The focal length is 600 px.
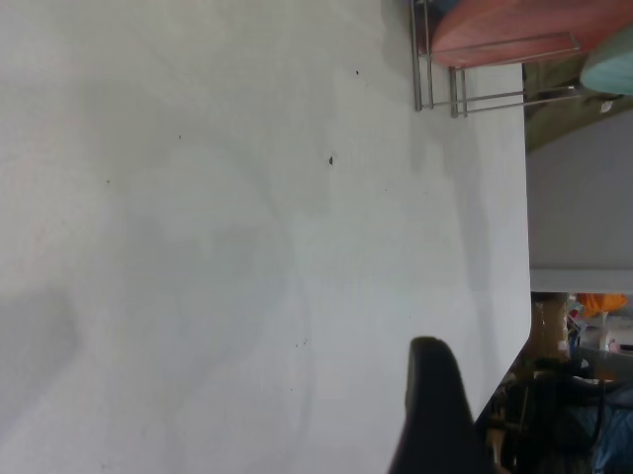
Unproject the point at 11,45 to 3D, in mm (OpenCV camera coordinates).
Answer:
(-88, -56, 172)

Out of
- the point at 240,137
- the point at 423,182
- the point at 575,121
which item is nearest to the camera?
the point at 240,137

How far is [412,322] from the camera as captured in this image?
0.44 meters

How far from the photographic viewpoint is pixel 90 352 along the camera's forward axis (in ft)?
0.65

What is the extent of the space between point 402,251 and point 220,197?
0.20 meters

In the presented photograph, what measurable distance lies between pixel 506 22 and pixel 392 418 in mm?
264

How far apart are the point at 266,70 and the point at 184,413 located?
0.508ft

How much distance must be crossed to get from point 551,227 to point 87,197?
1.53 m

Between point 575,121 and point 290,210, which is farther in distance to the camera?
point 575,121

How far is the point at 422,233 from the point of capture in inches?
17.90

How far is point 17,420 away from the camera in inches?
6.88

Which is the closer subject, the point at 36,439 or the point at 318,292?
the point at 36,439

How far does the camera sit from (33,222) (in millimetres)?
179

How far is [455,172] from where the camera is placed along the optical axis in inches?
20.49

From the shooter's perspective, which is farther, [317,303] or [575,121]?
[575,121]

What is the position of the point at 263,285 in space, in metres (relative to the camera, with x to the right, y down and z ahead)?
(-0.027, 0.019, 0.278)

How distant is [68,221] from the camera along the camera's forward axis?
0.19 meters

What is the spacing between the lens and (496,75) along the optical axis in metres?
0.63

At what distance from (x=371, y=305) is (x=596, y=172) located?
1.26 m

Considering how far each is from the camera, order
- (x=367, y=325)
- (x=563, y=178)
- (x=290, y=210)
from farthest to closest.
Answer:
1. (x=563, y=178)
2. (x=367, y=325)
3. (x=290, y=210)

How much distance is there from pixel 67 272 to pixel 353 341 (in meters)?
0.20

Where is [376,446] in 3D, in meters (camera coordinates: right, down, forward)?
(0.033, 0.128, 0.384)

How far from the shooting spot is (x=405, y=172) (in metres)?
0.42
